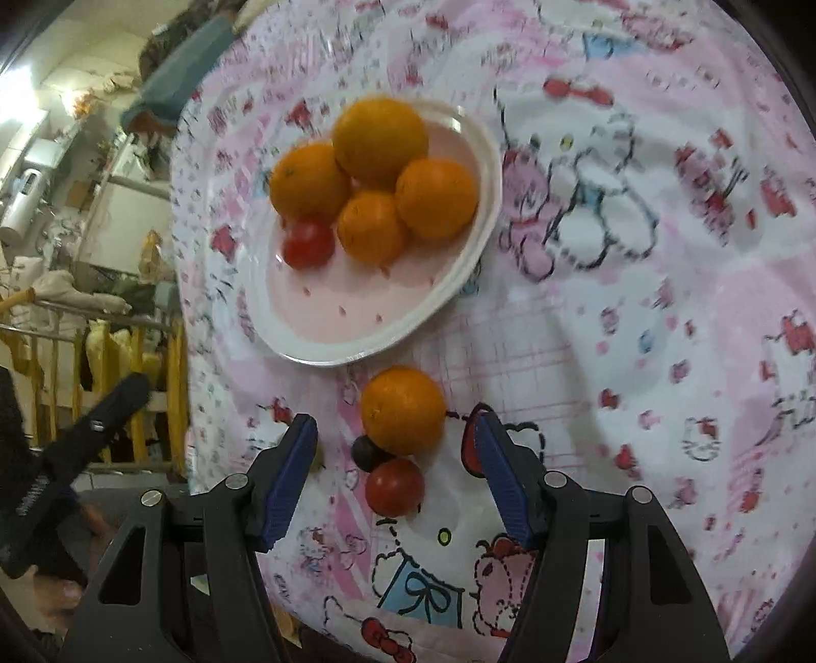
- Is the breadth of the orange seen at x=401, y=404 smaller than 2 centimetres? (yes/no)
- no
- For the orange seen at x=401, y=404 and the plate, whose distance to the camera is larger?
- the plate
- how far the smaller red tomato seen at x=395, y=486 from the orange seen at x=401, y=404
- 4.4 centimetres
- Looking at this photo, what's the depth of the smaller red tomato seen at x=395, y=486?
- 14.4 centimetres
